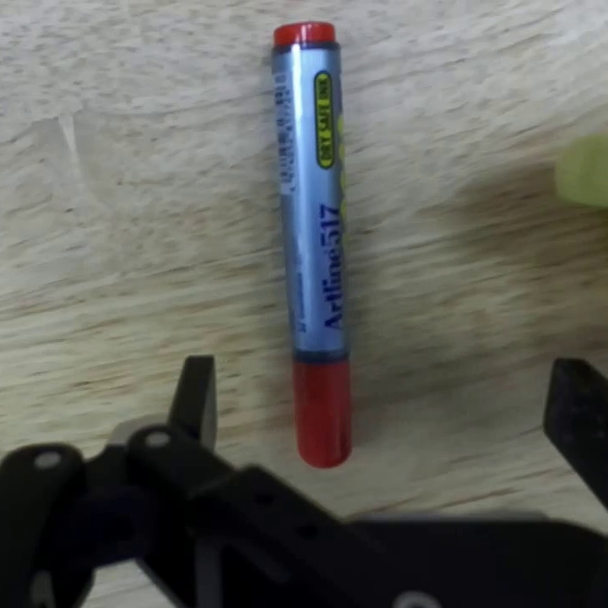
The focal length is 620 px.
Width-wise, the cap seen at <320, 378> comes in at 1.7 centimetres.
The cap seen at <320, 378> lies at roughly 18.3 centimetres from the camera.
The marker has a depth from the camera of 15.8 centimetres.
